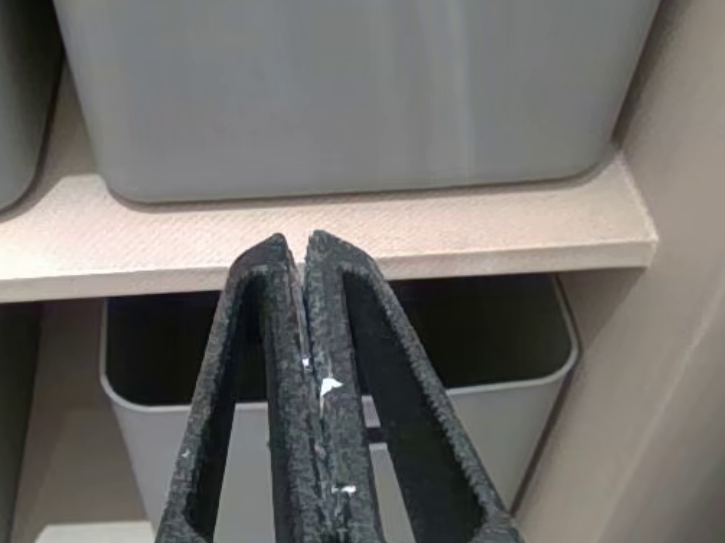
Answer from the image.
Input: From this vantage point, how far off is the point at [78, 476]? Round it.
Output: Roughly 75 centimetres.
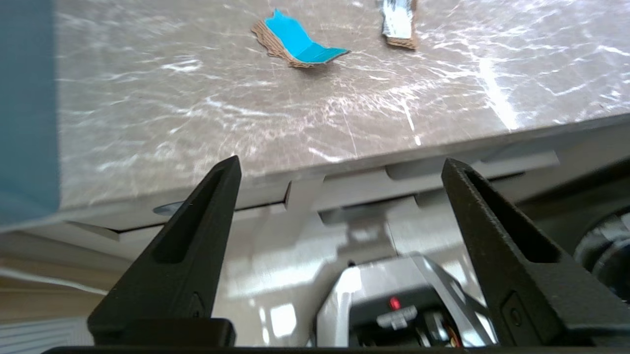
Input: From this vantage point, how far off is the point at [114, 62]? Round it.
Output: Roughly 33 centimetres.
